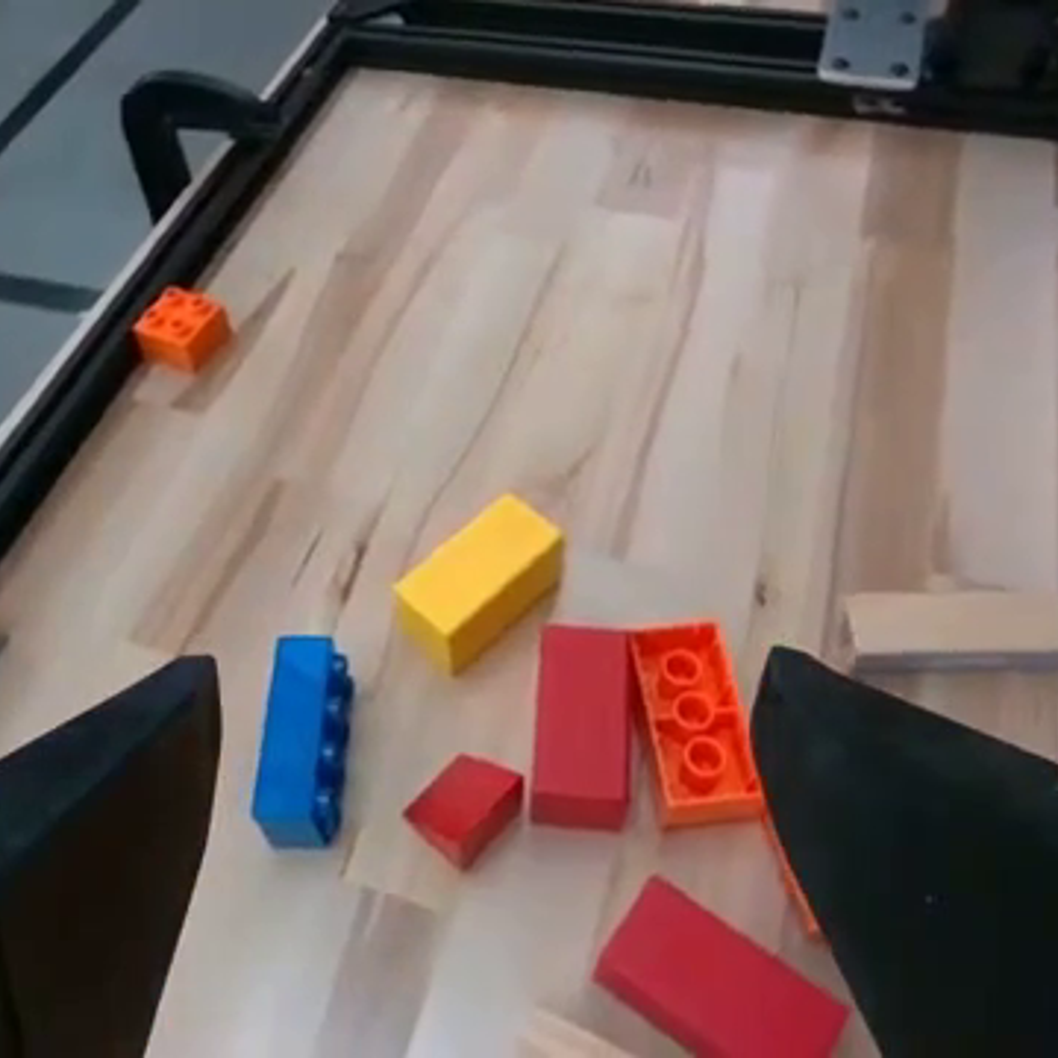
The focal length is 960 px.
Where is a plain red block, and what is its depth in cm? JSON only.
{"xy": [583, 680], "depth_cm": 31.6}
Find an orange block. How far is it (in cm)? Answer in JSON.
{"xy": [709, 783], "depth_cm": 30.2}
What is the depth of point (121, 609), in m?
0.386
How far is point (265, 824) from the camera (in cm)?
30.2
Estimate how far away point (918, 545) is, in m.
0.367
